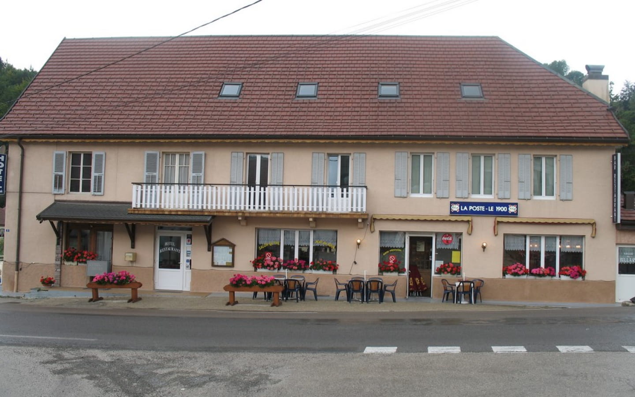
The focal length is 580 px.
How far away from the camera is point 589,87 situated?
20.4m

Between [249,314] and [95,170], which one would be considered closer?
[249,314]

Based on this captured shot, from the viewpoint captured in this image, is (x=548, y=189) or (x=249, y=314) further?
(x=548, y=189)

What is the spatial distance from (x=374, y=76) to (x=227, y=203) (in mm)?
7230

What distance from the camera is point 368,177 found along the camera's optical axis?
18.9 meters

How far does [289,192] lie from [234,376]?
33.6ft

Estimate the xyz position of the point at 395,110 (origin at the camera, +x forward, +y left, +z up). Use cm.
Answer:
(1970, -263, 296)

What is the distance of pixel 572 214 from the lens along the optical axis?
18297 mm

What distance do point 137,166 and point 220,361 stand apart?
11711 millimetres

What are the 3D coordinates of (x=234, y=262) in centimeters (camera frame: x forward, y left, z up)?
(1934, 274, -211)

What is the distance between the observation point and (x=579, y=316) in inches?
567

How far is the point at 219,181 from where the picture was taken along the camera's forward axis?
19422 mm

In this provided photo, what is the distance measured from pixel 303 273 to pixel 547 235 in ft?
25.9

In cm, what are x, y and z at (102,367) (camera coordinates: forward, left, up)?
(928, 342, -269)

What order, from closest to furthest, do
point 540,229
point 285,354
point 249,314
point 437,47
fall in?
point 285,354
point 249,314
point 540,229
point 437,47

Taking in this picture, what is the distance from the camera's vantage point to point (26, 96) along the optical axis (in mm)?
21297

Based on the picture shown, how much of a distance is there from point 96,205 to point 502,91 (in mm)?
14470

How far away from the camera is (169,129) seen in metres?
19.5

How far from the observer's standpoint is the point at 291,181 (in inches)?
753

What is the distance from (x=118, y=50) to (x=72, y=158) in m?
5.58

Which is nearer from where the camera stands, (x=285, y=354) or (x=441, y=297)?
(x=285, y=354)

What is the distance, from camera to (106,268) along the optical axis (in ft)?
63.2

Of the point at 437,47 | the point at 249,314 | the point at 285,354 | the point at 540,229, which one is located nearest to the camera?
the point at 285,354
